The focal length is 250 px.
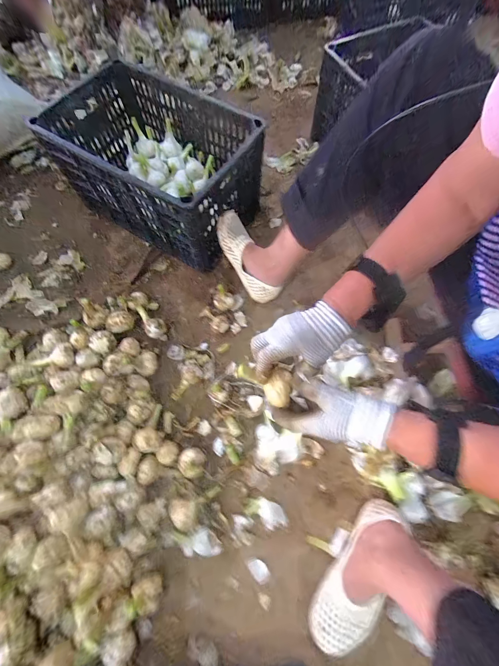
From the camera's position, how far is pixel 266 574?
45.0 cm

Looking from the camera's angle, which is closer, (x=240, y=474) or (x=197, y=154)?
(x=240, y=474)

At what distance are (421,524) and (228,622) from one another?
384 millimetres

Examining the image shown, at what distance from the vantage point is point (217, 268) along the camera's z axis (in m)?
0.689

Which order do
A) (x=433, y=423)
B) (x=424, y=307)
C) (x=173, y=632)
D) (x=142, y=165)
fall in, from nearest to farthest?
(x=433, y=423) → (x=173, y=632) → (x=424, y=307) → (x=142, y=165)

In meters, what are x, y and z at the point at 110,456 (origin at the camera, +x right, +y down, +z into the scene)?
(-0.261, 0.233, 0.477)

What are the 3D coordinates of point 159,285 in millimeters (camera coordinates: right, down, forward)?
(-237, -124, 667)

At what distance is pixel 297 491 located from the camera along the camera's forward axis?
0.490 m

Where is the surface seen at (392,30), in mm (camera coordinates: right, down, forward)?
(397, -841, 706)

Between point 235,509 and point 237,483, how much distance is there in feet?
0.142

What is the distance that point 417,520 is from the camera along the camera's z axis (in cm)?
46.2

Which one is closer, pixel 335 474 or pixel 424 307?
pixel 335 474

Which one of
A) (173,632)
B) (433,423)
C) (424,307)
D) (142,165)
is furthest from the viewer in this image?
(142,165)

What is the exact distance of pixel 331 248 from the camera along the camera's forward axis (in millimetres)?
689

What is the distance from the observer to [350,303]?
32.4 centimetres

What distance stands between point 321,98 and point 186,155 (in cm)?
43.7

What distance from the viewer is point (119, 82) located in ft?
2.032

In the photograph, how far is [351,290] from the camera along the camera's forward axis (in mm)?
323

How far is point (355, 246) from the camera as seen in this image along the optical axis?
703mm

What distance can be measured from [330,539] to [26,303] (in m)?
0.848

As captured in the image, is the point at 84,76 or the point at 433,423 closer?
the point at 433,423

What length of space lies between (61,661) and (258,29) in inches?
71.29

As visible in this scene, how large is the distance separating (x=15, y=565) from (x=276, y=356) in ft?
1.807
